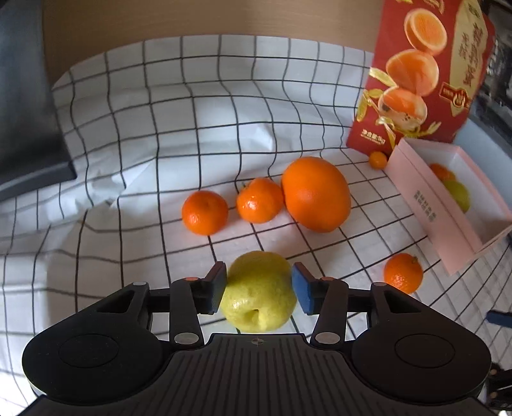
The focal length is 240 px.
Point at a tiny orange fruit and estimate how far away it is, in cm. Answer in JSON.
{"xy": [205, 210], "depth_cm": 22.1}
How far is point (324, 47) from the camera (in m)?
0.281
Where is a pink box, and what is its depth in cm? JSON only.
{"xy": [459, 236], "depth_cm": 21.0}
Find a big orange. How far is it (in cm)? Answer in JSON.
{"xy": [317, 194], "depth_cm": 21.6}
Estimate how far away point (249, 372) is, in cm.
4.9
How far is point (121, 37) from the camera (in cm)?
19.2
